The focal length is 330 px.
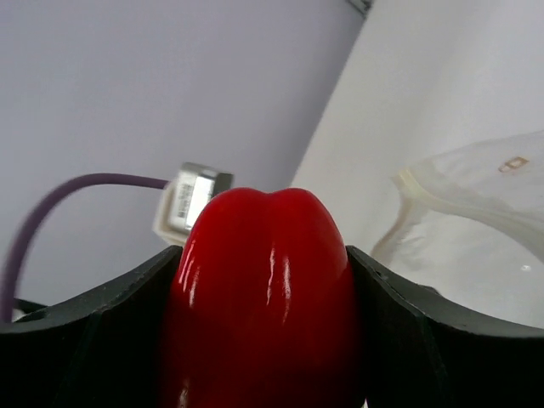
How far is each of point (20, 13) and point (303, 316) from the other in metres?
0.700

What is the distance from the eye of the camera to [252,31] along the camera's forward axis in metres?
0.697

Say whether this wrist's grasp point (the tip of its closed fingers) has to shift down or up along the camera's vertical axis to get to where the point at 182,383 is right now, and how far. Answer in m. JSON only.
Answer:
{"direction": "down", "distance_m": 0.030}

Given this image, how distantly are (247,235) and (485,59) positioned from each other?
18.50 inches

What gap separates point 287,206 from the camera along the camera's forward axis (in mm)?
115

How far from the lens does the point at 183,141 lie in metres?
0.687

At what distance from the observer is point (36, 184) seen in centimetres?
59.7

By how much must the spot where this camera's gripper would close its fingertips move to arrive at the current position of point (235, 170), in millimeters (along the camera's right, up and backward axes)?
(-77, 102, -598)

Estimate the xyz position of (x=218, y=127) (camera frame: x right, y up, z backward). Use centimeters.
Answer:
(-11.3, 16.9, -71.2)

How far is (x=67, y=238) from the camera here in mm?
636

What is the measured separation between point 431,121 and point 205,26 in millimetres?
471

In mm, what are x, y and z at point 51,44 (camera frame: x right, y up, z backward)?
(-377, 277, -562)

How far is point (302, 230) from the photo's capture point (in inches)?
4.32

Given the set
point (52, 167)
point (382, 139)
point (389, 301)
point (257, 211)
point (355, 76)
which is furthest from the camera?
point (355, 76)

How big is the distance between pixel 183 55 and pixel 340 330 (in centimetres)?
67.3

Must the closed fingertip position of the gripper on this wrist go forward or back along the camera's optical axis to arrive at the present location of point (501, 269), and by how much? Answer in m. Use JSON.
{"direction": "forward", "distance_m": 0.171}

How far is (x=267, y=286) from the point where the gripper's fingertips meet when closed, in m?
0.049

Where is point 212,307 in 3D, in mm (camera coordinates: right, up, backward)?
(-18, -30, -99)

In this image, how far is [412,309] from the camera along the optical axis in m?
0.081

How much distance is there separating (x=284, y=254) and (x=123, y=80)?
638mm

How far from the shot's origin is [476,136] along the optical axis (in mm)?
395

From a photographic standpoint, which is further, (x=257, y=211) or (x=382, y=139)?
(x=382, y=139)

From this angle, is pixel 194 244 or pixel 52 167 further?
pixel 52 167

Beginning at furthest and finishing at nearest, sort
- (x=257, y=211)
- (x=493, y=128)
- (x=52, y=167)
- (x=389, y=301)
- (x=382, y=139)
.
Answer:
(x=52, y=167) > (x=382, y=139) > (x=493, y=128) > (x=257, y=211) > (x=389, y=301)

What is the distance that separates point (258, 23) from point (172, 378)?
74.5 cm

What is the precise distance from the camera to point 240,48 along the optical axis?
69.5cm
